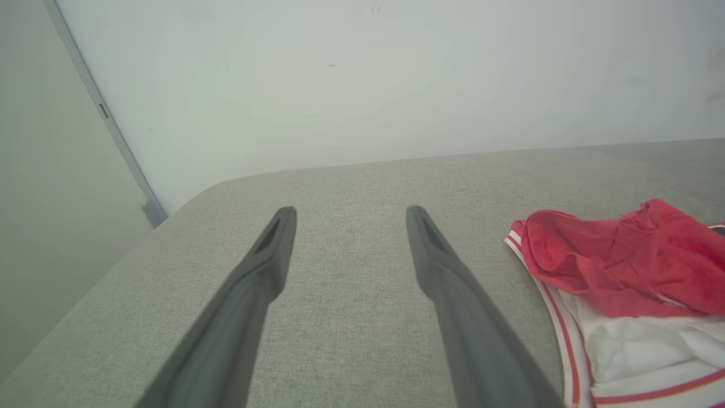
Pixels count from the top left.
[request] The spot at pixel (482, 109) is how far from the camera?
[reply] 0.627 metres.
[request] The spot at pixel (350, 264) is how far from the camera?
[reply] 0.276 metres.
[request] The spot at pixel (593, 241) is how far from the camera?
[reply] 0.212 metres.
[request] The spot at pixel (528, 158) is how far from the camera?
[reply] 0.426 metres.
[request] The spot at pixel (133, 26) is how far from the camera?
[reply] 0.591 metres.
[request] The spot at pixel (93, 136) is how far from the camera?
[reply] 0.662 metres.
